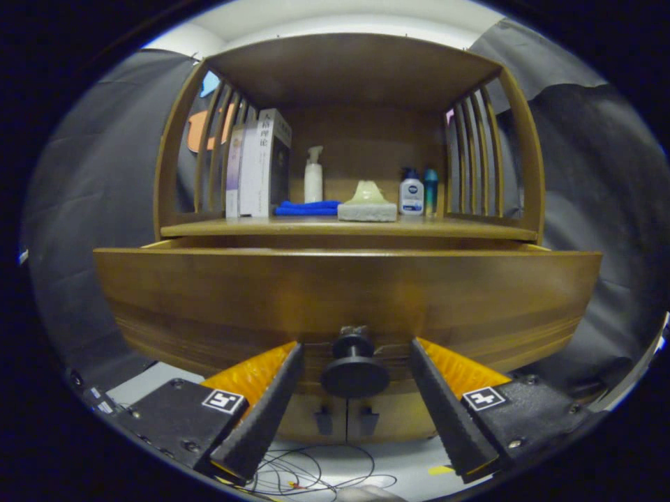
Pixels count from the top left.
Question: Estimate the true distance between pixel (375, 282) and the bench at (350, 226). (in metres)
Answer: 0.118 meters

Question: How far does pixel (514, 183) sit from the folded blue cloth at (307, 206)? (in metres)
Answer: 0.875 meters

Question: How far does the drawer at (350, 300) lie from the point of view of this shot? (in metres)
Answer: 0.138 meters

Question: For this image, determine the depth of the folded blue cloth at (307, 206). (in metres)
Answer: 0.432 meters

Question: Where along the depth axis is pixel (402, 109), counting from the camera? (in metres)
Answer: 0.494 meters

